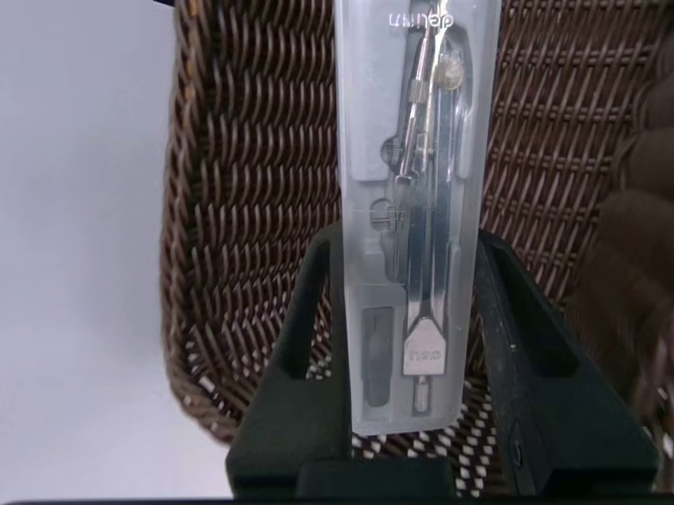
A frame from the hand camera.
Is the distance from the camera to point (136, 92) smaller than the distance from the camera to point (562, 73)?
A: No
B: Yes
A
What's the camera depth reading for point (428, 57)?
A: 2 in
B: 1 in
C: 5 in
C
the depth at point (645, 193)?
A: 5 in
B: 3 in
A
